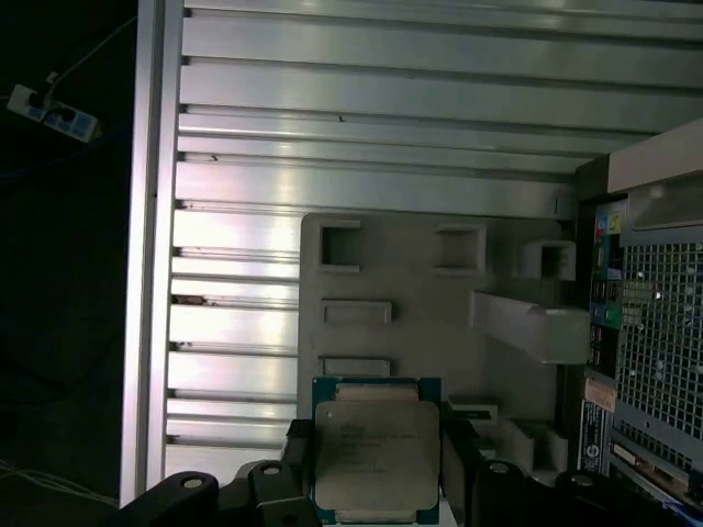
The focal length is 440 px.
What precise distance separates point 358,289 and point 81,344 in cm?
108.6

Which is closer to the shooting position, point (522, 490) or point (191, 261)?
point (522, 490)

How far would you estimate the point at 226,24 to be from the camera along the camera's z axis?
14.04 inches

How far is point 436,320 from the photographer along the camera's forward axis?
359 mm

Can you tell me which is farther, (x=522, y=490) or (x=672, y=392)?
(x=672, y=392)

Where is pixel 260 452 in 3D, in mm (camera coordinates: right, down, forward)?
(-75, 155, 366)

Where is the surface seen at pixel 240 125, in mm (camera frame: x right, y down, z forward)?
(-91, -119, 359)

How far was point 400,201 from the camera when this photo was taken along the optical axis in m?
0.36

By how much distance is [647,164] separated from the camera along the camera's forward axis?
269mm

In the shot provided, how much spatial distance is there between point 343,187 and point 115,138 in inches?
39.94

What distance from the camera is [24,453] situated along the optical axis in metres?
1.17

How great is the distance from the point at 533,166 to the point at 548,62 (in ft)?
0.29

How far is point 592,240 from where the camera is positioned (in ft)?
1.14

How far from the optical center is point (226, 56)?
1.172 feet

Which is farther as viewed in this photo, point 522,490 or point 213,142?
point 213,142

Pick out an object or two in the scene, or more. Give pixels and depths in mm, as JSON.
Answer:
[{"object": "cpu", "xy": [376, 450], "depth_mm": 148}, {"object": "tray", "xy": [417, 276], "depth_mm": 357}, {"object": "slatted counter", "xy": [385, 144], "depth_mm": 363}]

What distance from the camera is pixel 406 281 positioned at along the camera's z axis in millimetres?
357

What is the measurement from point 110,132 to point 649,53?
46.35 inches
